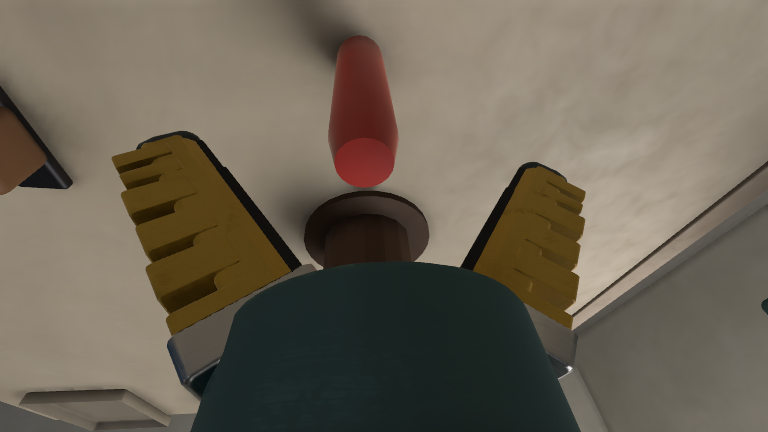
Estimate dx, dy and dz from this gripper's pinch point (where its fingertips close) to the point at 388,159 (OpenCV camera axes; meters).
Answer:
(0.008, -0.010, 0.009)

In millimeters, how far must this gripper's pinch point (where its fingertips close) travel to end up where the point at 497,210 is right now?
50

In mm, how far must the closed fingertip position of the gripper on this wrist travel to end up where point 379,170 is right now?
15

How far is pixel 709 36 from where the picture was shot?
224mm

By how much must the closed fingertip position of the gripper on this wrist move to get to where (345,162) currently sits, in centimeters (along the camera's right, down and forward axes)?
(-1.1, -0.9, 0.9)

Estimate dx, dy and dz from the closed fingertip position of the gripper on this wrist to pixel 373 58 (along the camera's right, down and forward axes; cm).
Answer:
(-0.1, -8.2, 6.2)

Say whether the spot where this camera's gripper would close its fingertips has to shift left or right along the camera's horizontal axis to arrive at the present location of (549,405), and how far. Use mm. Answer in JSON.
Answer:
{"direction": "right", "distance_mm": 28}

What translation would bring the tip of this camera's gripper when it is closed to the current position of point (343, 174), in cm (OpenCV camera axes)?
(-1.2, -0.4, 1.3)

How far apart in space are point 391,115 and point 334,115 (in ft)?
0.087

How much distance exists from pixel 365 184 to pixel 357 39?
0.123m

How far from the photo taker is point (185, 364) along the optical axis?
4.7 cm

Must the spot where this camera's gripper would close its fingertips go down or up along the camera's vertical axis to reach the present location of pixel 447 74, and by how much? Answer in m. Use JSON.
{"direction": "up", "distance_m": 0.096}

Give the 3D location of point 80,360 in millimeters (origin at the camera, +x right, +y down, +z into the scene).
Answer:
(-574, 273, 556)

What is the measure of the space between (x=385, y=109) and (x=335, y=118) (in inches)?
0.92

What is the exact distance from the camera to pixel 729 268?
5.598ft

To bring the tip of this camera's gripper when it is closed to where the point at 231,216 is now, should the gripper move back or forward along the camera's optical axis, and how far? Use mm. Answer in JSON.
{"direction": "back", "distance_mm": 45}

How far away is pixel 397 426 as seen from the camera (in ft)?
0.105

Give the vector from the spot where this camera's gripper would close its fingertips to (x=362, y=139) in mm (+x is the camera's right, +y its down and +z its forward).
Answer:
(-3, -17, 1)

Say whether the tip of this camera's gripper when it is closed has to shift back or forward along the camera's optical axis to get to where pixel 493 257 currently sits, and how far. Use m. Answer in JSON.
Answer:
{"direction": "back", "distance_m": 0.042}

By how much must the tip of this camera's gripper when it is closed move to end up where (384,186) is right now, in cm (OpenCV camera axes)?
(0.6, -1.6, 18.9)
